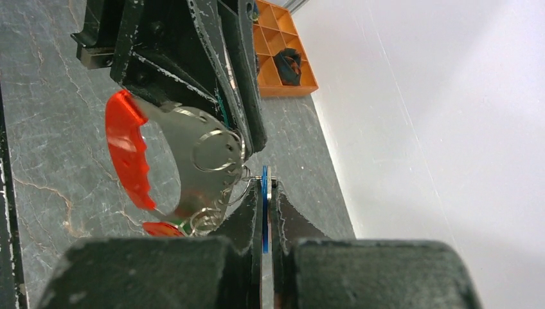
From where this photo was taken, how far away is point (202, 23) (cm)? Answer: 12.4cm
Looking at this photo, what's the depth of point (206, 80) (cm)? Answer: 14.5cm
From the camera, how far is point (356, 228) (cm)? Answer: 80.3cm
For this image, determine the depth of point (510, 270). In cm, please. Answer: 59.2cm
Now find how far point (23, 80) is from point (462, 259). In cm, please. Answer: 89.3cm
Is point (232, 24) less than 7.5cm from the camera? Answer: No
